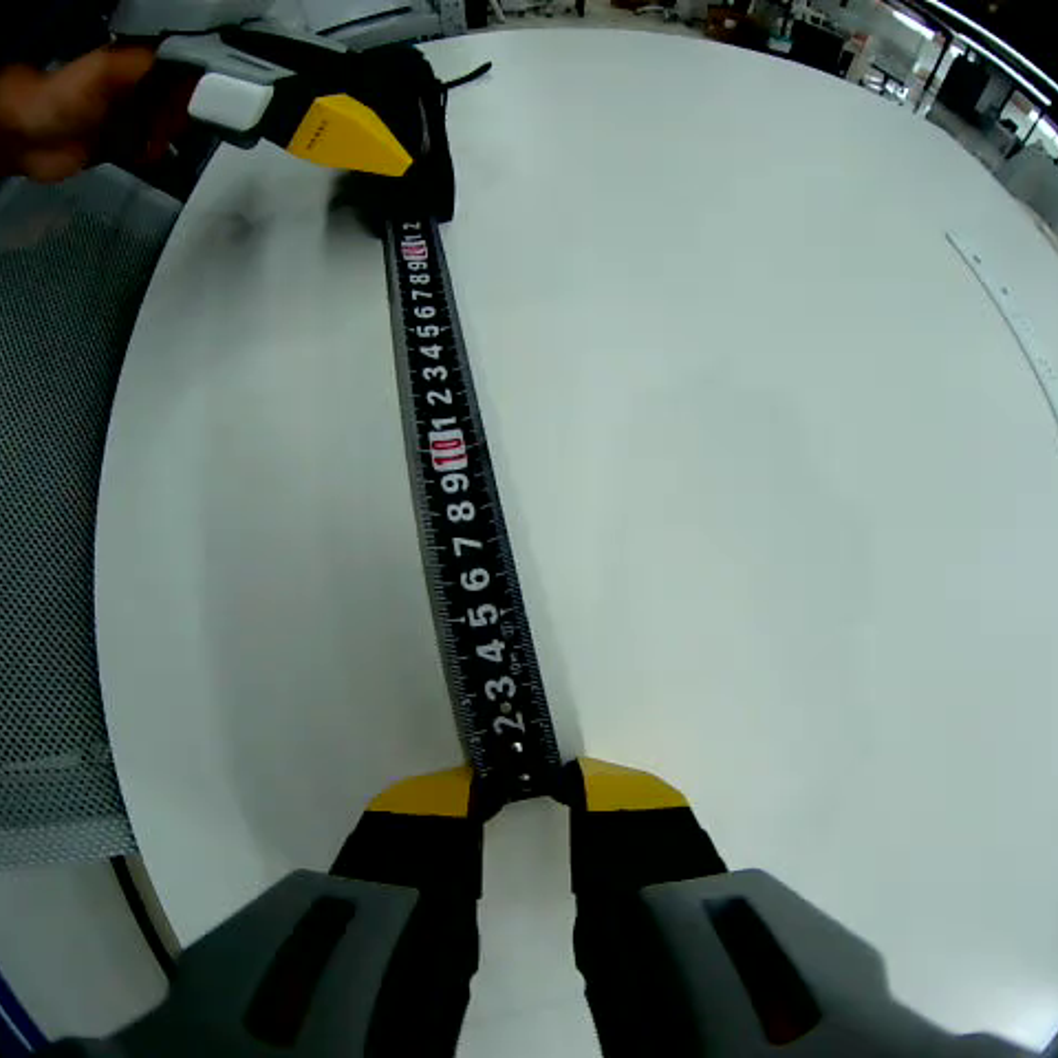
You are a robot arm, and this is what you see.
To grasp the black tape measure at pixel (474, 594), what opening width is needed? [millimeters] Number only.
23
